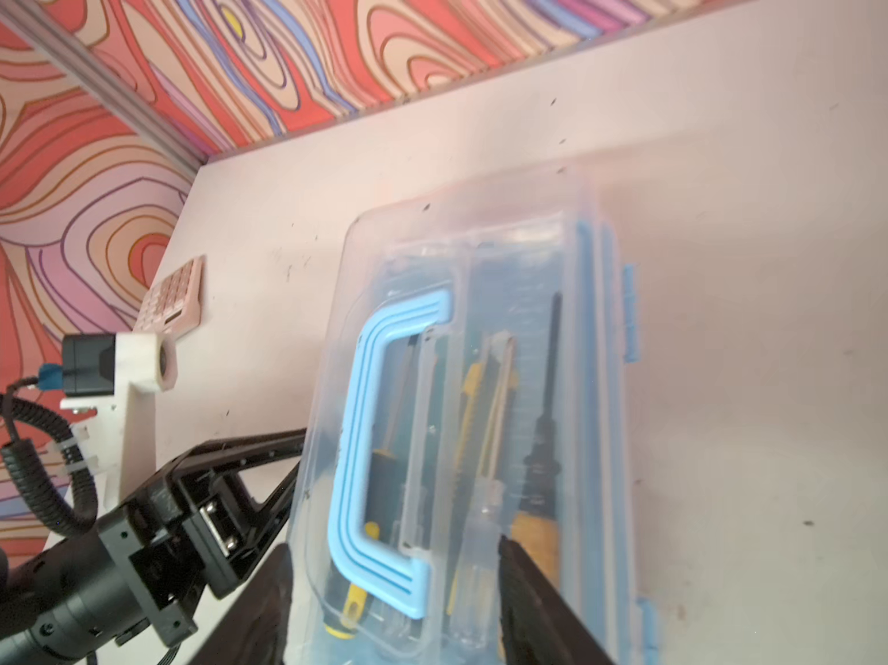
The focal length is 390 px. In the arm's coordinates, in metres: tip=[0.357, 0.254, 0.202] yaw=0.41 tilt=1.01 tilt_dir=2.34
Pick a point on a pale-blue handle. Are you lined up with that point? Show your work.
Pale-blue handle: at (393, 575)
Where the gripper would land if lowered straight down: (532, 549)
Gap right in the image ~ -0.035 m
Gap up in the image ~ -0.007 m
Image right, in the arm's axes = (cos(yaw), sin(yaw)) = (cos(0.41), sin(0.41)) = (0.917, 0.399)
Image up, in the arm's axes = (-sin(yaw), cos(yaw)) = (-0.399, 0.917)
Move = gap right * image right + gap up * image up = -0.035 * (0.917, 0.399) + (-0.007) * (-0.399, 0.917) = (-0.029, -0.020) m
New position = tip + move = (0.357, 0.254) + (-0.029, -0.020) = (0.328, 0.234) m
Distance to move = sqrt((-0.029)**2 + (-0.020)**2) = 0.035 m
Lined up (within 0.02 m)? 0.035 >= 0.02, so no
